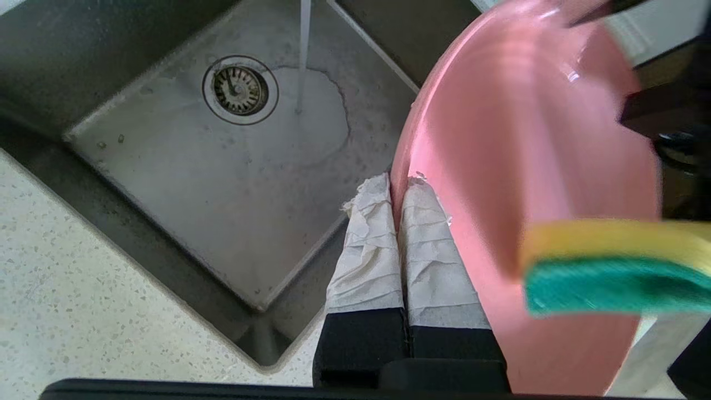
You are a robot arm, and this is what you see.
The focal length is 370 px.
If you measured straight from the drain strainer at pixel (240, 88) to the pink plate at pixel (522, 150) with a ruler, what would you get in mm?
521 mm

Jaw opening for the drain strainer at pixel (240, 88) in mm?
118 mm

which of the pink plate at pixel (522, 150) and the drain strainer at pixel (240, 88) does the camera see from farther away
the drain strainer

